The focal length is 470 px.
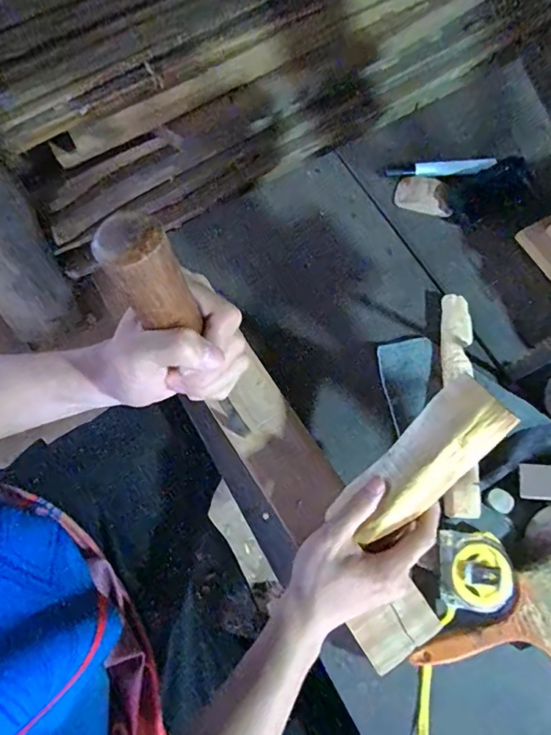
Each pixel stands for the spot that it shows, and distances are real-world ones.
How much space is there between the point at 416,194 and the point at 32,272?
1069 mm

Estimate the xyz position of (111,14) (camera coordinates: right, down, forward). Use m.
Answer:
(-0.392, -0.842, 1.126)

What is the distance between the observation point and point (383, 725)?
437 mm

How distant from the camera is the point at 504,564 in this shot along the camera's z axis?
0.443 meters

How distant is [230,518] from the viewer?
46.78 inches

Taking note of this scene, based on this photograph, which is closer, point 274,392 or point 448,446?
point 448,446

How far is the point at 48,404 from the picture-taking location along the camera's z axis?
31.3 cm

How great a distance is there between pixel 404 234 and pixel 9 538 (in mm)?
512

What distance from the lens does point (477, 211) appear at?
1.863 ft

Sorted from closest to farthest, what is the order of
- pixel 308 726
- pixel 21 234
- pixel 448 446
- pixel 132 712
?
pixel 448 446 < pixel 132 712 < pixel 308 726 < pixel 21 234

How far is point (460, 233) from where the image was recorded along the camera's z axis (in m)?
0.566

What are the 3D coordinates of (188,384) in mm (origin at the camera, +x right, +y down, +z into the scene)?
(-53, 10, 288)

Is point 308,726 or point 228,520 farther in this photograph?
point 228,520

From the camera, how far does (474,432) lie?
1.184 ft

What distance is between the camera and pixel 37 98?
109.5 centimetres

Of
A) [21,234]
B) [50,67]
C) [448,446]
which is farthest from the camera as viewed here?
[21,234]

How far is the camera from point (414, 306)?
559 mm

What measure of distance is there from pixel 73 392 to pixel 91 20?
1.174 meters

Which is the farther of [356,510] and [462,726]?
[462,726]

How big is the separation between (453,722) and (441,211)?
54.4 centimetres

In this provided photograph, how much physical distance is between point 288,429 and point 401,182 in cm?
33.8

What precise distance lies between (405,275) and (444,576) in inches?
13.08

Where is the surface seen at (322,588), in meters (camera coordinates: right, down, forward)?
(0.037, 0.173, 0.371)
